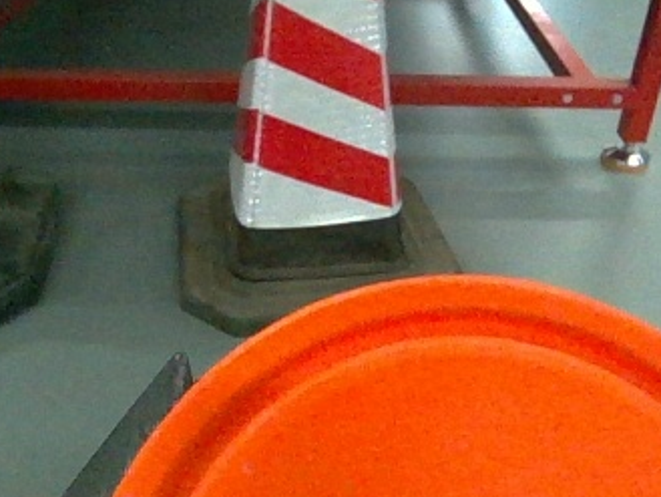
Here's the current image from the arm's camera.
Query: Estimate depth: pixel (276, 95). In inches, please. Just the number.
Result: 36.3
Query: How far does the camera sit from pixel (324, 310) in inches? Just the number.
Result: 3.1
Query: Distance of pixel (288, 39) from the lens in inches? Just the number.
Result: 35.3
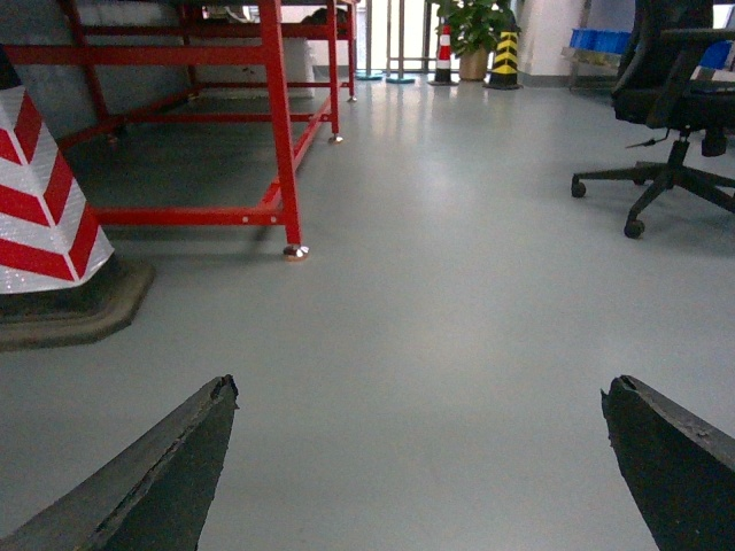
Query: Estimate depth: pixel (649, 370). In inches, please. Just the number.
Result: 37.8
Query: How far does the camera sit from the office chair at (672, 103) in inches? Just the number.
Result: 53.1
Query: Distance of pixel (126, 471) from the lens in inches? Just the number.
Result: 2.9
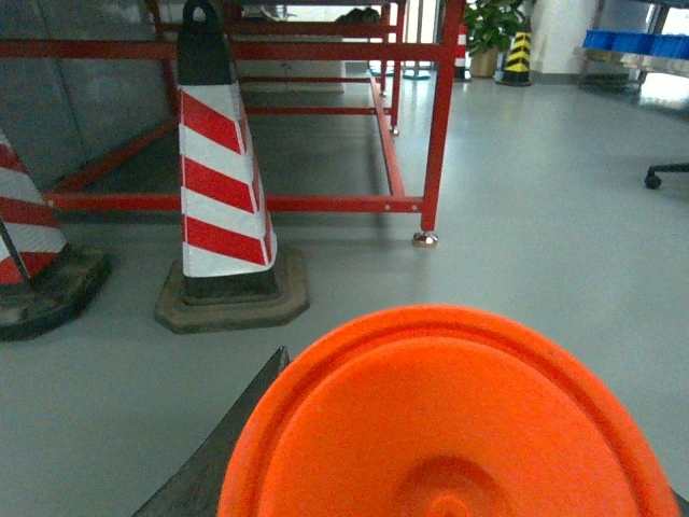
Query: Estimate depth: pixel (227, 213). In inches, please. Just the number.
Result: 37.6
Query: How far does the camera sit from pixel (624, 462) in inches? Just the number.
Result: 2.5
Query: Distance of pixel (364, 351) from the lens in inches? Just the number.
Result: 2.8
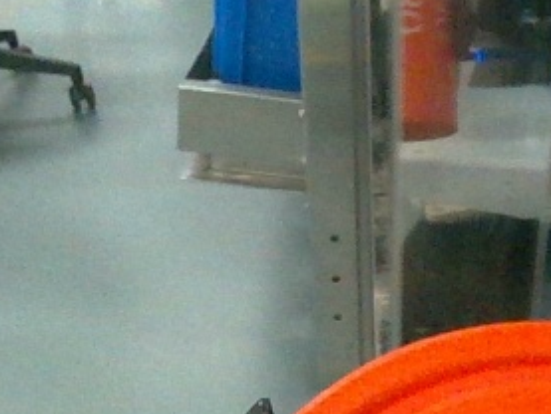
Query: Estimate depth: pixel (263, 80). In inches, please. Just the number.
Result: 34.3
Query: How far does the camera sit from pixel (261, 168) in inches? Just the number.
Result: 34.7
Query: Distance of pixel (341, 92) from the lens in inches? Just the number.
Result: 29.4
